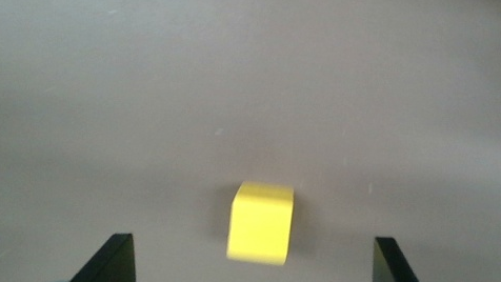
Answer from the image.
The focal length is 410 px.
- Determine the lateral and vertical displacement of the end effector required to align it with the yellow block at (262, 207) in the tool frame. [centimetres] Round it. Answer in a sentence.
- The sideways and vertical offset from the gripper's axis to the yellow block at (262, 207) is 1 centimetre left and 5 centimetres down.
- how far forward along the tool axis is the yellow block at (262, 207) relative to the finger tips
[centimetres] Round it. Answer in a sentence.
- The forward distance from the fingertips along the approach axis to the yellow block at (262, 207) is 16 centimetres.
